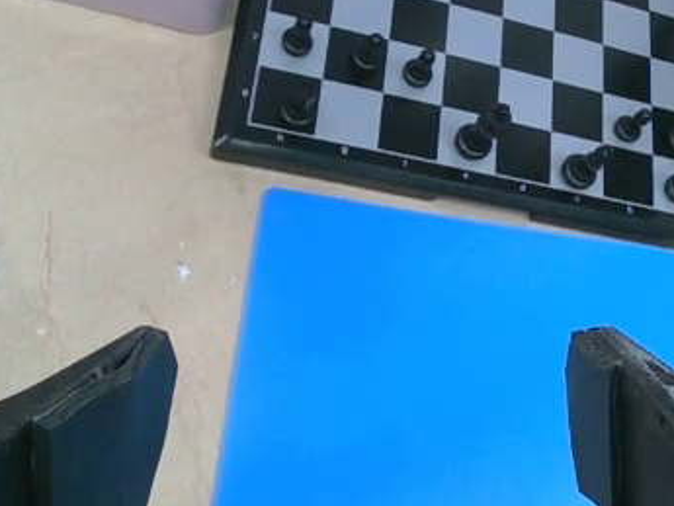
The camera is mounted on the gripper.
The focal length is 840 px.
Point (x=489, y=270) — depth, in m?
0.419
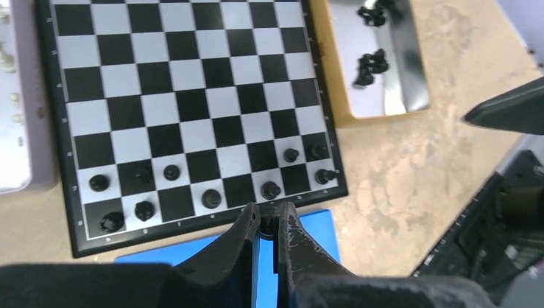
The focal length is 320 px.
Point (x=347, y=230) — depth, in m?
0.374
